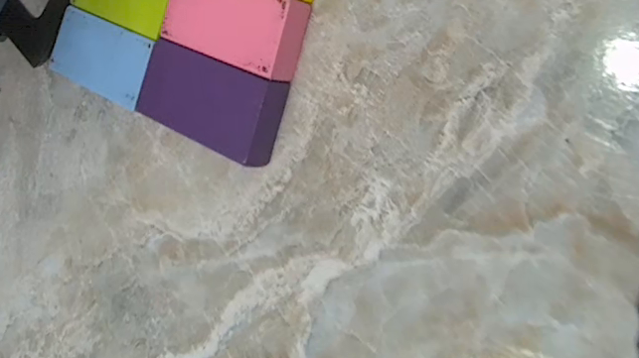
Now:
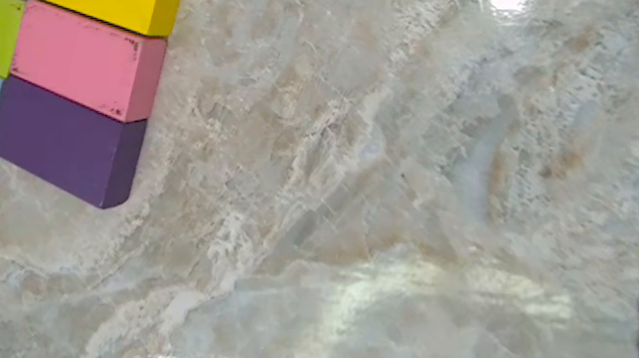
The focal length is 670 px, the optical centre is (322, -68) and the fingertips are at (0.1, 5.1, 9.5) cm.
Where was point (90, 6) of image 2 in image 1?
out of view
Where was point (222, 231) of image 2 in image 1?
[366, 198]
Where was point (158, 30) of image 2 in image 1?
out of view
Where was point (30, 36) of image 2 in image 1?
[180, 0]
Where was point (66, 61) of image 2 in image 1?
[214, 24]
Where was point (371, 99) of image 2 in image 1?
[530, 61]
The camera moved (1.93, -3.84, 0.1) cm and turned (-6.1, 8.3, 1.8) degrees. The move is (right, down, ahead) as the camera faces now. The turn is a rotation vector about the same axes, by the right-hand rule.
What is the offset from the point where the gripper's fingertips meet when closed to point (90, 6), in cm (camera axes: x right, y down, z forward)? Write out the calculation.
Same point in image 1: out of view, so can't triangulate
Depth by eye ≈ 25.5 cm
Right of the camera ≈ -8.8 cm
Down from the camera ≈ 2.6 cm
Offset = (right, down, depth) − fingertips = (-8.8, 2.6, 25.5) − (0.1, 5.1, 9.5) = (-8.9, -2.5, 16.0) cm
Is that point where the fingertips would close? no
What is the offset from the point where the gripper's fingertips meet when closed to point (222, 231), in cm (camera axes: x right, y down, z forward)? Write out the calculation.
Same point in image 1: (366, 198)
Lens distortion: small
Without the rotation = (366, 198) rotated by (6.1, -8.3, -1.8) degrees = (276, 118)
Disparity in y = 118 − 231 = -113 px
Pixels from centre = 118 − (-68) = 186 px
Depth = (focal length × move down − pixels from centre × move ahead) ÷ disparity = (670 × (-3.84) − 186 × 0.1) ÷ (-113) = (-2572.8 − 18.6) ÷ (-113) = -2591.4 ÷ (-113) = 22.9 cm
Right of the camera ≈ -3.4 cm
Down from the camera ≈ 9.6 cm
Offset = (right, down, depth) − fingertips = (-3.4, 9.6, 22.9) − (0.1, 5.1, 9.5) = (-3.5, 4.5, 13.4) cm
Is that point where the fingertips would close? no
